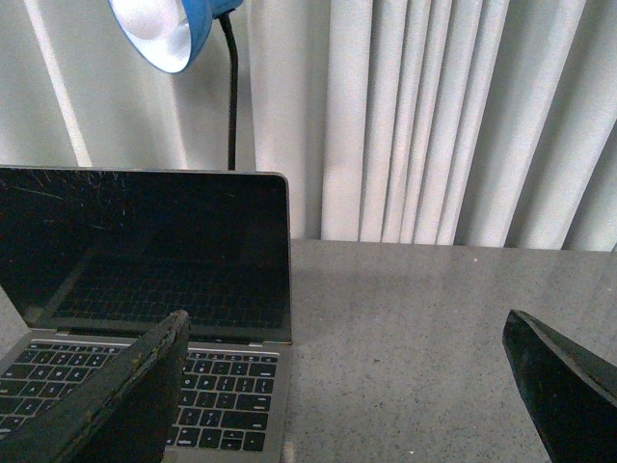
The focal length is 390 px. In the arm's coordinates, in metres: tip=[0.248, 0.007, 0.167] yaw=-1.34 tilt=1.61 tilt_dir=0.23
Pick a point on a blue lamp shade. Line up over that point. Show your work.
Blue lamp shade: pixel (178, 28)
Going straight down, the gripper lands: below the picture
Gap right in the picture ~ -0.129 m
Gap up in the picture ~ 0.331 m
Picture right, in the arm's axes = (cos(yaw), sin(yaw)) = (cos(-1.34), sin(-1.34)) = (0.229, -0.973)
Picture up, in the arm's axes = (-sin(yaw), cos(yaw)) = (0.973, 0.229)
Move = gap right * picture right + gap up * picture up = -0.129 * (0.229, -0.973) + 0.331 * (0.973, 0.229) = (0.293, 0.201) m
Target = tip + move = (0.248, 0.007) + (0.293, 0.201) = (0.541, 0.208) m
Length of the move = sqrt(0.293**2 + 0.201**2) = 0.355 m
Lined up before moving (within 0.02 m)? 0.355 >= 0.02, so no
